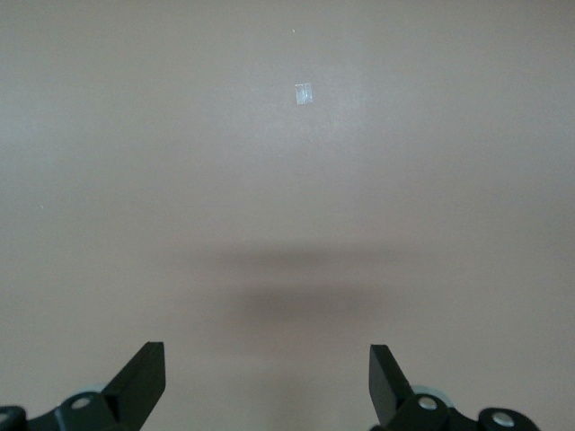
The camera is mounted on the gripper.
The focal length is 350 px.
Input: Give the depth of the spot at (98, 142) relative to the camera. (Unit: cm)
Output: 56.2 cm.
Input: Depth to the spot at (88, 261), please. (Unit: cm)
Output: 59.4 cm.
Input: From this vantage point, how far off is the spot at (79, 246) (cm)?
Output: 59.1 cm.
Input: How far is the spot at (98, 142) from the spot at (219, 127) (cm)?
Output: 20.2 cm.
